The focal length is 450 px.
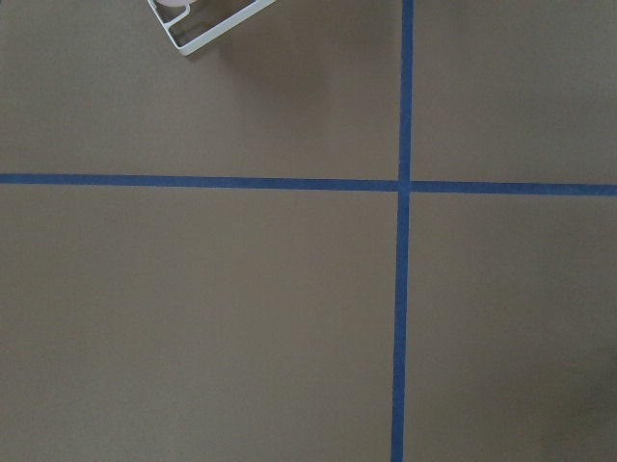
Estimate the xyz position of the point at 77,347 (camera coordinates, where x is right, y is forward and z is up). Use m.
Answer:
(-0.214, 0.415, -0.106)

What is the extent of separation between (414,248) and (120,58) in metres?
0.32

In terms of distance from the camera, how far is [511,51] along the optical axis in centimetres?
38.6

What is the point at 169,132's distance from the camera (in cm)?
41.4

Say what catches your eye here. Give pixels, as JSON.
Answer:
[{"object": "white wire rack", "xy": [218, 26]}]

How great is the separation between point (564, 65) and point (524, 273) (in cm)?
18.1

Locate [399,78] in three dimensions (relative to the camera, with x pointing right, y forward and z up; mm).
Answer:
(80, 395, 137)

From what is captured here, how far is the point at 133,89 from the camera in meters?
0.42

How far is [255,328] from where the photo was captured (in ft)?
1.31

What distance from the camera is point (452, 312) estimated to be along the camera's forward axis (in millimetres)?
382

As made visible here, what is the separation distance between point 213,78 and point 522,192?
0.954 ft

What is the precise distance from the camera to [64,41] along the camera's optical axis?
42.9cm

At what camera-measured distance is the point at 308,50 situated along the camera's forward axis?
404 millimetres

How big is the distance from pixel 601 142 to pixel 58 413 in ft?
1.76

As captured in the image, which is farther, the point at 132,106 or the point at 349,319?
the point at 132,106

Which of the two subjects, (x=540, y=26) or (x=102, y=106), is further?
(x=102, y=106)

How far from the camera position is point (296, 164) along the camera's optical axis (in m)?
0.40
